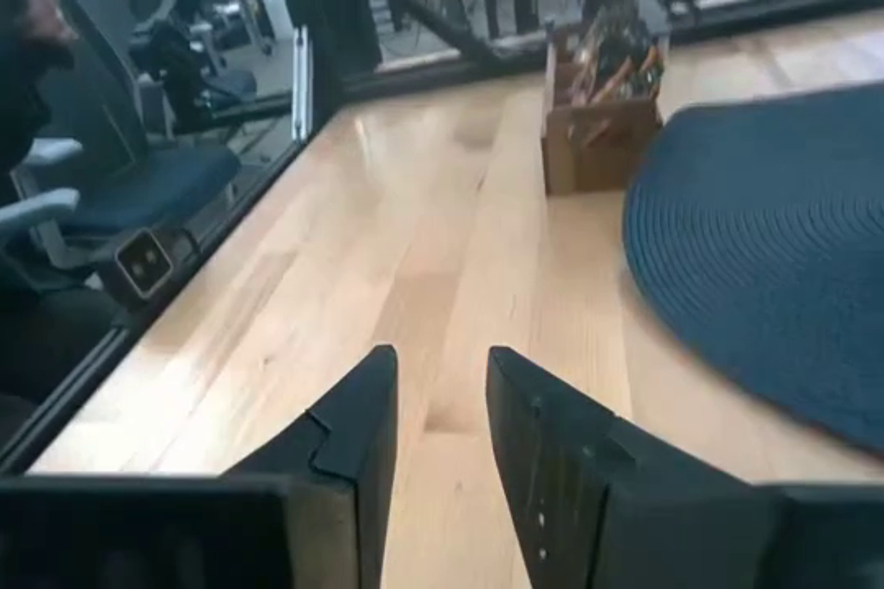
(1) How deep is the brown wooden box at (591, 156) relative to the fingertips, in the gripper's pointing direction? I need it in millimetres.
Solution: Around 296 mm.
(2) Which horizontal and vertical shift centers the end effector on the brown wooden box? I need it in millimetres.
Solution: Right by 136 mm, up by 15 mm.
